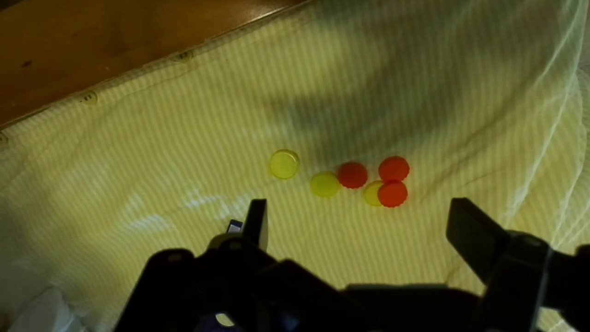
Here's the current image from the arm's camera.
Camera-to-wooden bed rail seen at (115,51) range?
Roughly 25 cm.

The spot at (143,168) — depth?
Roughly 37 cm.

how far away is the spot at (199,144) from the camera in this shot
Roughly 36 cm.

How far off is the wooden bed rail seen at (115,51) from the spot at (199,144)?
Roughly 13 cm.

What is the distance between the spot at (143,168) and the spot at (219,142), measured point to point?
Roughly 9 cm.

Compute the depth of the spot at (250,198) in camera coordinates.
Roughly 39 cm.

From this vantage point, how far off is the spot at (219,142)?
Roughly 36 cm.

